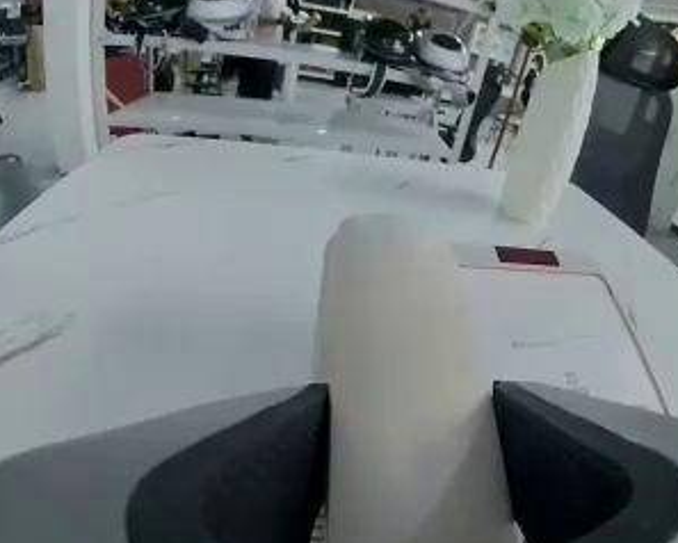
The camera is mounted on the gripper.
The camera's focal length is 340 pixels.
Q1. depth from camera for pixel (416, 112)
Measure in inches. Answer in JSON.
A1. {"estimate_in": 83.6}

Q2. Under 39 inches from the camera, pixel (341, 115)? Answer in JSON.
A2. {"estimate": false}

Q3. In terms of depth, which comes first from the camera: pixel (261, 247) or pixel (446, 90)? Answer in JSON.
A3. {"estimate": "pixel (261, 247)"}

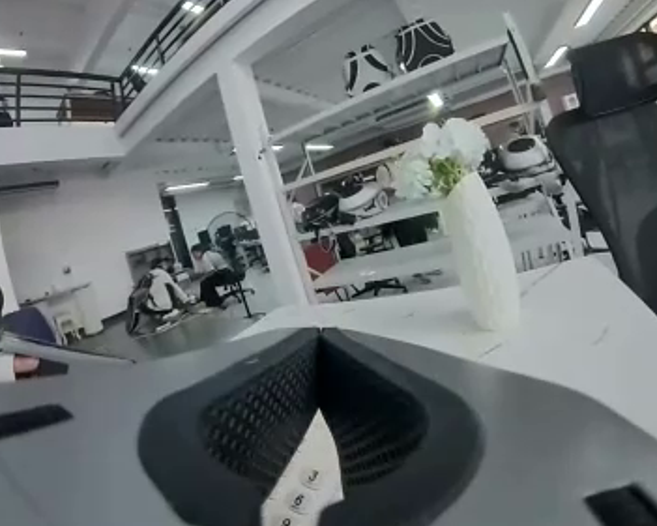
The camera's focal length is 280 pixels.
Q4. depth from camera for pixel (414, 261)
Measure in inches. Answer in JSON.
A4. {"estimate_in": 81.8}

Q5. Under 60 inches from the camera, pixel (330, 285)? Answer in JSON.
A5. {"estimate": false}

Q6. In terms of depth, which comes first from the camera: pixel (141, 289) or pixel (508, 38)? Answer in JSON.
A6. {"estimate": "pixel (508, 38)"}

